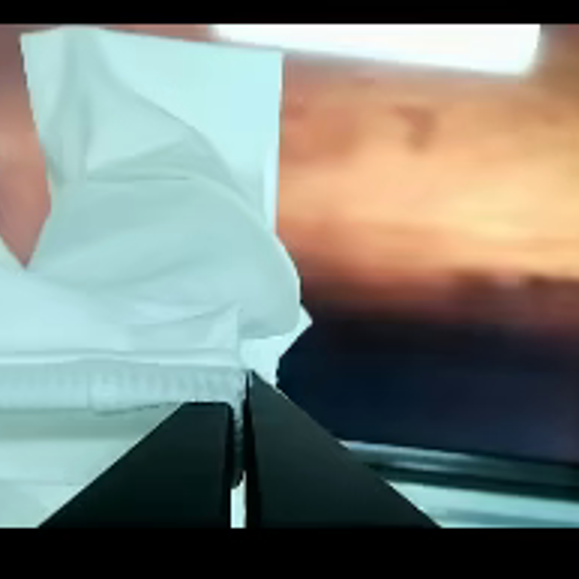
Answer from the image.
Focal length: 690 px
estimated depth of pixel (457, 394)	0.50 m
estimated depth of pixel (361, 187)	0.48 m
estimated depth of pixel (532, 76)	0.50 m
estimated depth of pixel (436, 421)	0.49 m
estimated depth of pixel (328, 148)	0.48 m
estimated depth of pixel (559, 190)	0.50 m
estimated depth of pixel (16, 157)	0.46 m
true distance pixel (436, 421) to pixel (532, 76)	0.25 m
